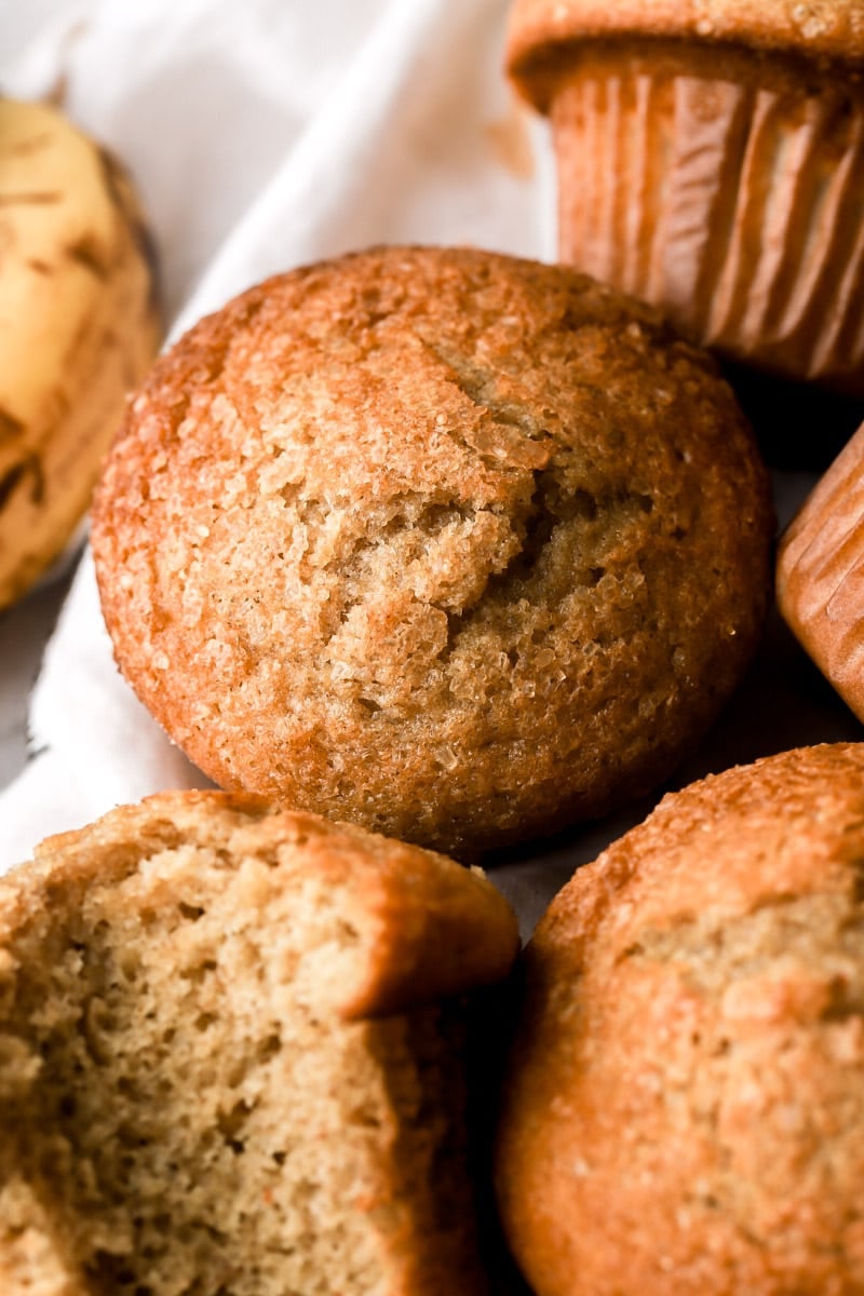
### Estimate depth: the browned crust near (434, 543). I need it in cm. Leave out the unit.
21.3

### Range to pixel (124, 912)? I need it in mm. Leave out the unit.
194

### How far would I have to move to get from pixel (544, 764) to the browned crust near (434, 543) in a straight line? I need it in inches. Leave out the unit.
1.1

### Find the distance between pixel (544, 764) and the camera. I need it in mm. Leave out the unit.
218

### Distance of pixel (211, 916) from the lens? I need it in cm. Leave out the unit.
19.2

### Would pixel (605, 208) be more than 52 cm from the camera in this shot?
No.

